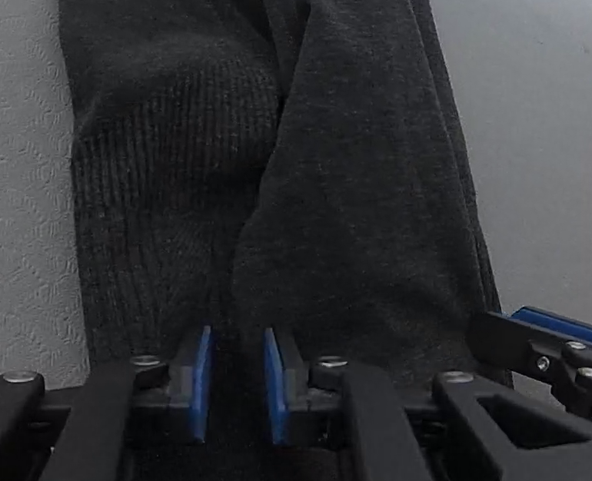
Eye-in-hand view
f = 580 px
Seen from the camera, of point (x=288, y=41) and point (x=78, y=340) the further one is point (x=288, y=41).
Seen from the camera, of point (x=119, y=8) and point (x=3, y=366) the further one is point (x=119, y=8).
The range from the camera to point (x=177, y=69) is seventeen centimetres.
